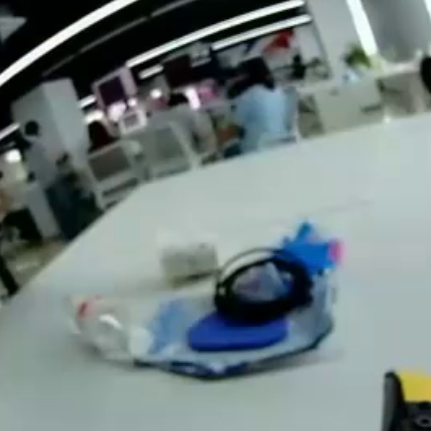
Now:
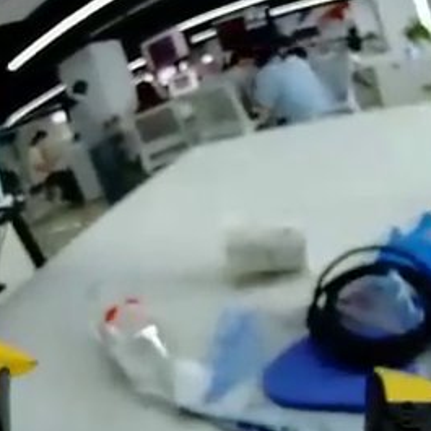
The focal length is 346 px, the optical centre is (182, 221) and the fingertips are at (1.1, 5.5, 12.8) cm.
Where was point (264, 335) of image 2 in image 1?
[187, 312]
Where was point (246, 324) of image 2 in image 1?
[175, 307]
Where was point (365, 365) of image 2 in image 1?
[251, 322]
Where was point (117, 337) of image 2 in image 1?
[89, 324]
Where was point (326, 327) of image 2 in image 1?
[227, 303]
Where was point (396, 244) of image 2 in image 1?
[282, 247]
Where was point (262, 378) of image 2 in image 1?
[186, 335]
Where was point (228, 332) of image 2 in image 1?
[163, 313]
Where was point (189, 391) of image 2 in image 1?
[139, 346]
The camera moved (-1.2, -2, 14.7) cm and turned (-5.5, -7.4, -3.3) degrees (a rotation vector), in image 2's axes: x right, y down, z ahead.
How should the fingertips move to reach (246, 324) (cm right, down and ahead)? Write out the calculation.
Match in image 1: (175, 307)
Lens distortion: small
Without the rotation = (175, 307) rotated by (5.5, 7.4, 3.3) degrees = (216, 273)
Parallax in y = 273 - 324 = -51 px
Pixels from centre = 273 - 221 = 52 px
Depth = (focal length * move down - pixels from centre * move ahead) / parallax = (346 * (-2) - 52 * 14.7) / (-51) = (-692 - 764.4) / (-51) = -1456.4 / (-51) = 28.6 cm
Right of the camera ~ 5.6 cm
Down from the camera ~ 8.9 cm
From the fingertips = (right, down, depth) - fingertips = (5.6, 8.9, 28.6) - (1.1, 5.5, 12.8) = (4.5, 3.4, 15.8) cm
Is that point where the fingertips would close? no
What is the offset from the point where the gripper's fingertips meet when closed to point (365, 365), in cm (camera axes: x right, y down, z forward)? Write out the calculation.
Match in image 1: (251, 322)
Lens distortion: too large to triangulate
Depth by eye ~ 19.4 cm
Right of the camera ~ 12.3 cm
Down from the camera ~ 9.6 cm
From the fingertips = (right, down, depth) - fingertips = (12.3, 9.6, 19.4) - (1.1, 5.5, 12.8) = (11.2, 4.1, 6.6) cm
Is that point where the fingertips would close? no
